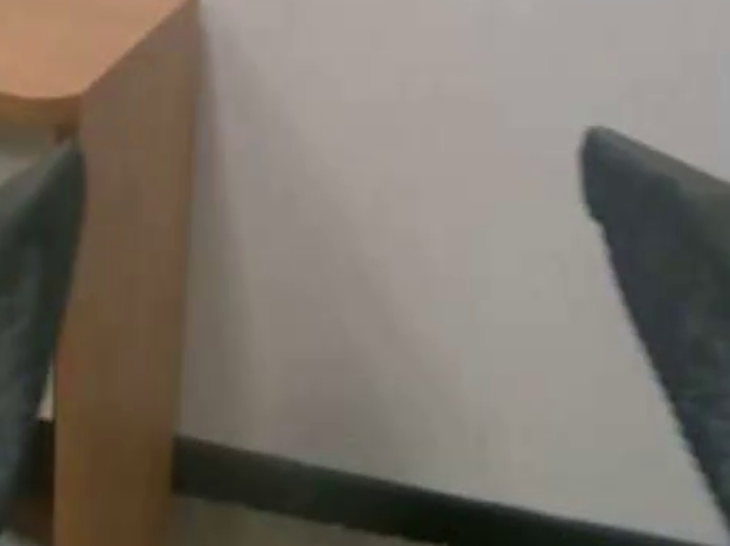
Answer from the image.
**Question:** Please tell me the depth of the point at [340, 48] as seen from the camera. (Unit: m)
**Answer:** about 0.713 meters

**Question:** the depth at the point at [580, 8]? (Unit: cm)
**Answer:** about 69.0 centimeters

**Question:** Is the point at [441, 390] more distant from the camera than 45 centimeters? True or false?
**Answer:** true

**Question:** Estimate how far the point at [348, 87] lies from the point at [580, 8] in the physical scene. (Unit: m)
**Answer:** about 0.216 meters

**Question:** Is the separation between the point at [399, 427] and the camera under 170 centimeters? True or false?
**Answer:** true

